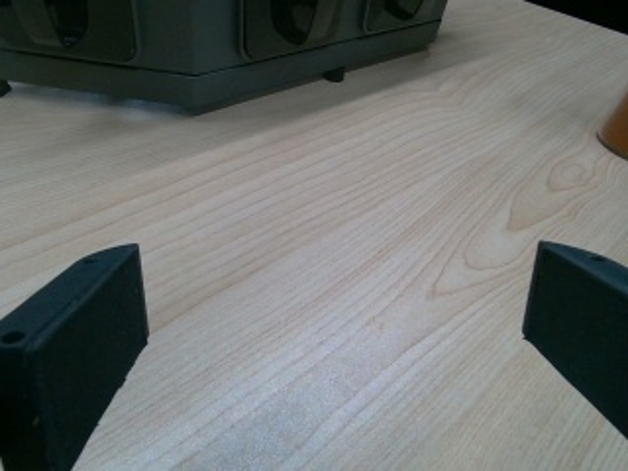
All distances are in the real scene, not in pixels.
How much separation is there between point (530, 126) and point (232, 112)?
0.218 metres

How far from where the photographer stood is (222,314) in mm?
167

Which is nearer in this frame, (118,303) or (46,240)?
(118,303)

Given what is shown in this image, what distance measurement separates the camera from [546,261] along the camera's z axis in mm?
94

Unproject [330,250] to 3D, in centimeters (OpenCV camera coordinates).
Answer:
(0.7, 0.7, 20.1)

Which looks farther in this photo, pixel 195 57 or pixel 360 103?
pixel 360 103

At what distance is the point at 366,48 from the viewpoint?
336mm

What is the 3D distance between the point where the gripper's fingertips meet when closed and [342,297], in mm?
72

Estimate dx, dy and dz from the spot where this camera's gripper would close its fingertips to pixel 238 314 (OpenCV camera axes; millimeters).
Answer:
(-34, 25, 55)

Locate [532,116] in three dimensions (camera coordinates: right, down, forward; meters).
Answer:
(0.168, -0.091, 0.336)

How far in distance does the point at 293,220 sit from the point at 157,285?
7.3 cm

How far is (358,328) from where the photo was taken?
0.172m

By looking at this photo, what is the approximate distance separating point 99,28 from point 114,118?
5.2 cm

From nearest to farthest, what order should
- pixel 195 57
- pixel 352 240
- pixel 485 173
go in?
pixel 352 240 < pixel 195 57 < pixel 485 173

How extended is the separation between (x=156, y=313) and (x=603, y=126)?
13.03 inches

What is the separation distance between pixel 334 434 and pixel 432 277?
0.288ft

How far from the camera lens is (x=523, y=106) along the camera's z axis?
0.348 meters

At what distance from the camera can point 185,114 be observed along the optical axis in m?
0.271

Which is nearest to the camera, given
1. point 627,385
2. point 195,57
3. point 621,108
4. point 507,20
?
point 627,385

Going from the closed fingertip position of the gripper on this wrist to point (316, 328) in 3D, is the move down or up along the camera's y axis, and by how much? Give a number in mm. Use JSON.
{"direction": "down", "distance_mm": 30}

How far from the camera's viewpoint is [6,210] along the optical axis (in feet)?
0.619

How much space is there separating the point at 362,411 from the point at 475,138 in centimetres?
21.9

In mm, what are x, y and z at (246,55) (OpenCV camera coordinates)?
(-42, -110, 257)

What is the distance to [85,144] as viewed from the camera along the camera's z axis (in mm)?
233

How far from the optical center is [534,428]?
153 mm

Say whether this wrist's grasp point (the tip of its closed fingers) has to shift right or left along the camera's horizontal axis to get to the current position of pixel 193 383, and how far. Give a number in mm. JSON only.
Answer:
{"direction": "left", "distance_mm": 46}

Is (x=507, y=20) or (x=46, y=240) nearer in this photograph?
(x=46, y=240)
